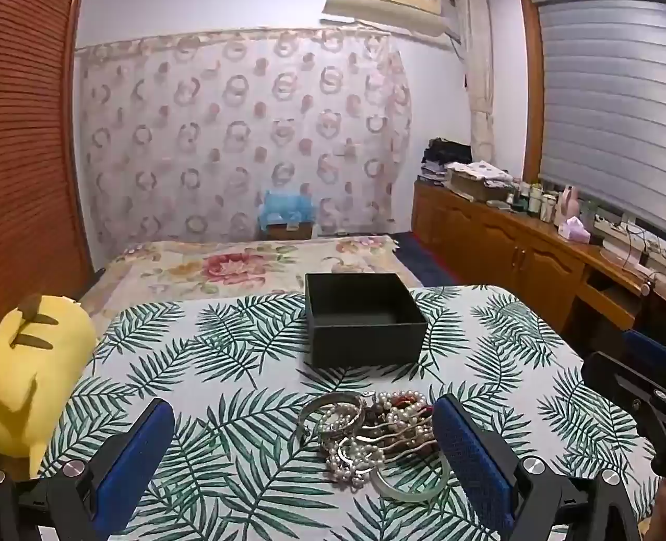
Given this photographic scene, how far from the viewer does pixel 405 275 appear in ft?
4.241

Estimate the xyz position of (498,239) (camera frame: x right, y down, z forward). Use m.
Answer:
(0.902, -0.188, 1.581)

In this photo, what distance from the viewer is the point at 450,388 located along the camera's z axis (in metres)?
0.322

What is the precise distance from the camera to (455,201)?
1.934 m

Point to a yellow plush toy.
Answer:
(24, 372)

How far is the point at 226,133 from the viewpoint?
1.907m

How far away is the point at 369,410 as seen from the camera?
27.9 centimetres

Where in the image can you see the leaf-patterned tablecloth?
(225, 476)

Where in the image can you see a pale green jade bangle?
[408, 489]

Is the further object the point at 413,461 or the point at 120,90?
the point at 120,90

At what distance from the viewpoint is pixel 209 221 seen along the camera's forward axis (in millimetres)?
2088

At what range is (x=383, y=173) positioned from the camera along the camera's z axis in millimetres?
2259

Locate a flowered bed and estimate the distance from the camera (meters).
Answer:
(251, 262), 1.306 meters

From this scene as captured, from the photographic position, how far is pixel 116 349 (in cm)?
33.6

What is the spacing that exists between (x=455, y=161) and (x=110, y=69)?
7.820 feet

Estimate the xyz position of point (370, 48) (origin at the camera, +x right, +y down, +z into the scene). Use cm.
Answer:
(30.5, -160.2, 188.9)

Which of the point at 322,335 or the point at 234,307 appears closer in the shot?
the point at 322,335

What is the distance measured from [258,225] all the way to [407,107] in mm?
1394

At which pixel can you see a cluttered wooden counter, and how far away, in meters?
(539, 231), 1.318 meters

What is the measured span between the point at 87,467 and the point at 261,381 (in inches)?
10.84

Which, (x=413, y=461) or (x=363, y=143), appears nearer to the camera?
(x=413, y=461)

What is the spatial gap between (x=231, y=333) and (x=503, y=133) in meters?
2.275
